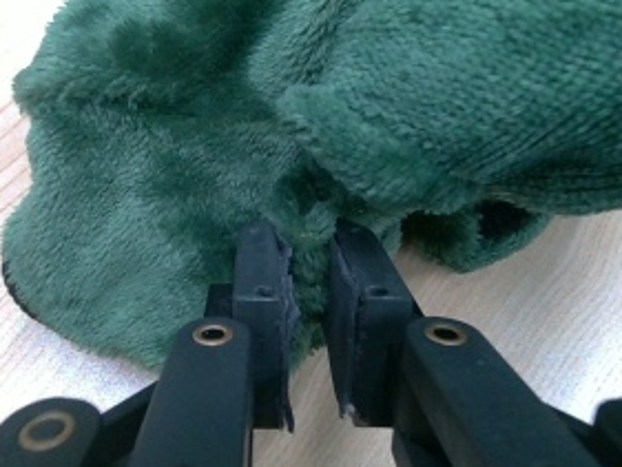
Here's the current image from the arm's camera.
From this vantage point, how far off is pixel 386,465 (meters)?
It's roughly 0.124 m from the lens.
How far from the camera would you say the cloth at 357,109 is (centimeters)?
Roughly 8.1 cm.
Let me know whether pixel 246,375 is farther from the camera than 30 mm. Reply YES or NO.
YES
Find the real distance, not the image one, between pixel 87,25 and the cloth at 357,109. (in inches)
I get 2.0 in.
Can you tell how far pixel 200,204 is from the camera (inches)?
3.6 in.
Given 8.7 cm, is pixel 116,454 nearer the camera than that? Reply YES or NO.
YES
